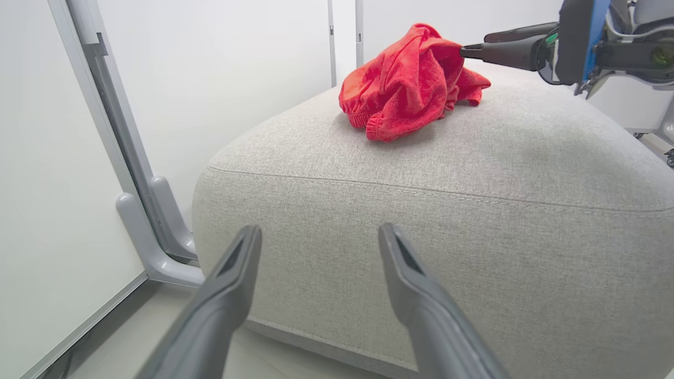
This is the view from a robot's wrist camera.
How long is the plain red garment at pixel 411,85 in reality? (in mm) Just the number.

119

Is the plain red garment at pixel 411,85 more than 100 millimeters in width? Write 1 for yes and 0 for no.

0

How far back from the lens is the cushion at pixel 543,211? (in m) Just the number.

0.248

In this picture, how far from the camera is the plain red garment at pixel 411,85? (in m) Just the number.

0.279

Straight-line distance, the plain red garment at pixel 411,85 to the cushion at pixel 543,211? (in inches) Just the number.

6.1

